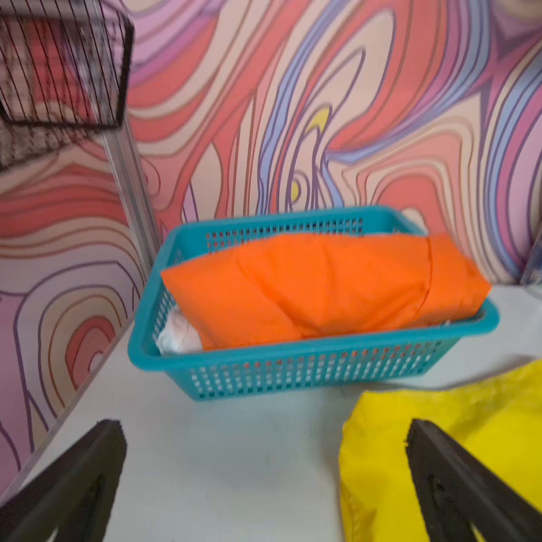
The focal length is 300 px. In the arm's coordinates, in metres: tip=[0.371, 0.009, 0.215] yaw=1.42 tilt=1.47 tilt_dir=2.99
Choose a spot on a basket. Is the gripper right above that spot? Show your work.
Basket: at (389, 354)
Where the gripper would land: below the picture
Error right in the picture ~ 0.122 m
Error up in the picture ~ 0.162 m
Picture right, in the arm's axes = (cos(yaw), sin(yaw)) = (cos(1.42), sin(1.42)) = (0.150, 0.989)
Picture up, in the arm's axes = (-sin(yaw), cos(yaw)) = (-0.989, 0.150)
Move = error right * picture right + error up * picture up = 0.122 * (0.150, 0.989) + 0.162 * (-0.989, 0.150) = (-0.142, 0.145) m
Target = tip + move = (0.371, 0.009) + (-0.142, 0.145) = (0.229, 0.154) m
Distance to move = sqrt((-0.142)**2 + 0.145**2) = 0.203 m
Lined up (within 0.02 m)? 0.203 >= 0.02, so no
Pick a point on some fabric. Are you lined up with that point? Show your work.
Fabric: at (302, 285)
Where the gripper would land: below the picture
Error right in the picture ~ 0.036 m
Error up in the picture ~ 0.201 m
Picture right, in the arm's axes = (cos(yaw), sin(yaw)) = (cos(1.42), sin(1.42)) = (0.150, 0.989)
Picture up, in the arm's axes = (-sin(yaw), cos(yaw)) = (-0.989, 0.150)
Move = error right * picture right + error up * picture up = 0.036 * (0.150, 0.989) + 0.201 * (-0.989, 0.150) = (-0.193, 0.066) m
Target = tip + move = (0.371, 0.009) + (-0.193, 0.066) = (0.178, 0.075) m
Distance to move = sqrt((-0.193)**2 + 0.066**2) = 0.204 m
Lined up (within 0.02 m)? 0.204 >= 0.02, so no
